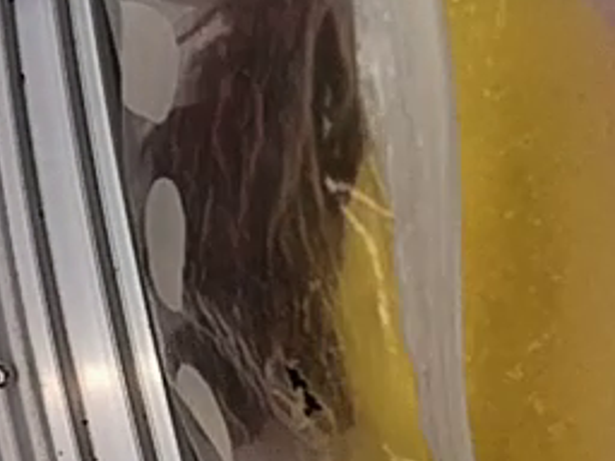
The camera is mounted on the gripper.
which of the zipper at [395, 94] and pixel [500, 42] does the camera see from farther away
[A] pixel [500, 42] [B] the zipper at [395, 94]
A
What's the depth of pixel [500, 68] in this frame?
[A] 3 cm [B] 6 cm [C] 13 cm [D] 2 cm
C
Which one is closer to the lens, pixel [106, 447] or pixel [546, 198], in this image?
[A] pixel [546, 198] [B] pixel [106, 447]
A
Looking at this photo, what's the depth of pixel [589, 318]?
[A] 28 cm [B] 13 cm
B
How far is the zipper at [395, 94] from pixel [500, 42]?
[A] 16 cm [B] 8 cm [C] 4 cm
C
